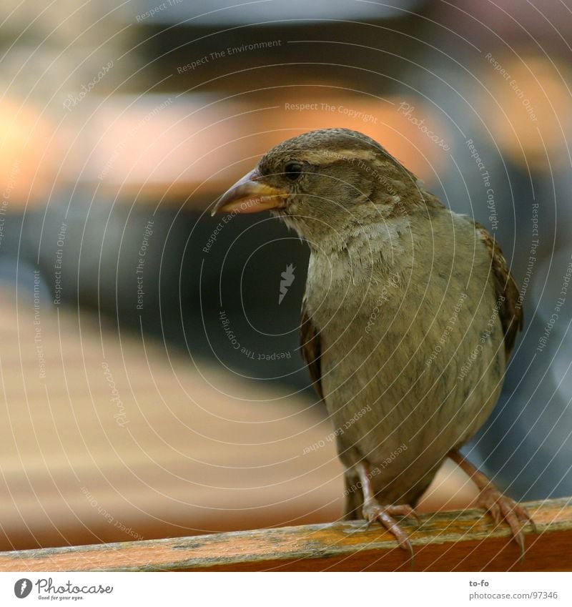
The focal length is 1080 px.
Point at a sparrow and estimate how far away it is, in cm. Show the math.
Position in the image: (392, 317)
Edges: (327, 129), (521, 555)
Span in the image = √((521 − 327)² + (555 − 129)²) = 468 px
Physical span ≈ 11.5 cm
Distance = focal length × physical span ÷ span in the image = 1080 × 11.5 ÷ 468 = 26.5 cm
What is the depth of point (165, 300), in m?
0.258
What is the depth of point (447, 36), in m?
0.266
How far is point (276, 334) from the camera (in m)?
0.272
